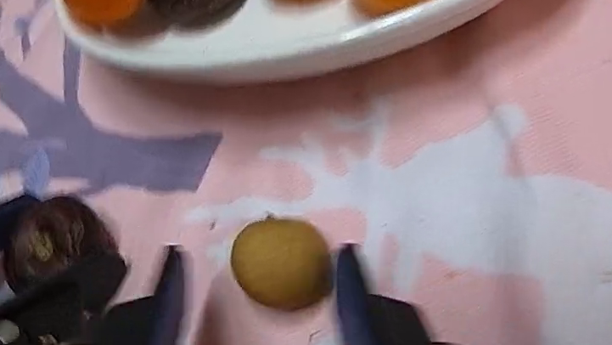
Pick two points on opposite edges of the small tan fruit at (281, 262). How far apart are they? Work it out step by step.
Physical size ~ 2.3 cm
Opposite edges: (281, 218), (281, 309)
Size in the image = 309 - 218 = 91 px
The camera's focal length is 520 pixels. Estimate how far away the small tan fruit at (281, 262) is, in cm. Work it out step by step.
Distance = focal length * physical size / size in the image = 520 * 2.3 / 91 = 13.1 cm
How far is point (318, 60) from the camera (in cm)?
13.9
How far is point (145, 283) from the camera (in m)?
0.156
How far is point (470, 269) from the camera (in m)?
0.119
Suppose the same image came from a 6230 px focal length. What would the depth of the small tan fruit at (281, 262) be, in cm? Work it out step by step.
Distance = focal length * physical size / size in the image = 6230 * 2.3 / 91 = 157.5 cm
